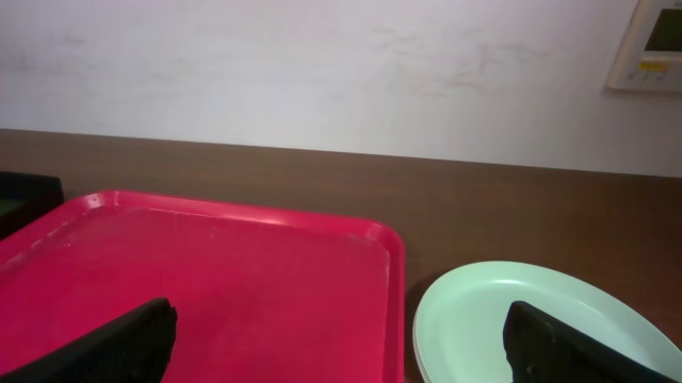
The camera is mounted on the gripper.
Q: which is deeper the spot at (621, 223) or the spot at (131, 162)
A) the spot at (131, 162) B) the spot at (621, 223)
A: A
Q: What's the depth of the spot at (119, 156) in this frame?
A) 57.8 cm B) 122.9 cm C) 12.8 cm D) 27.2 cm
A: A
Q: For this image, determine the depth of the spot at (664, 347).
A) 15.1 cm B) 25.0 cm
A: B
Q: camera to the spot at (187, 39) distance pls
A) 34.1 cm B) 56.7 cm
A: B
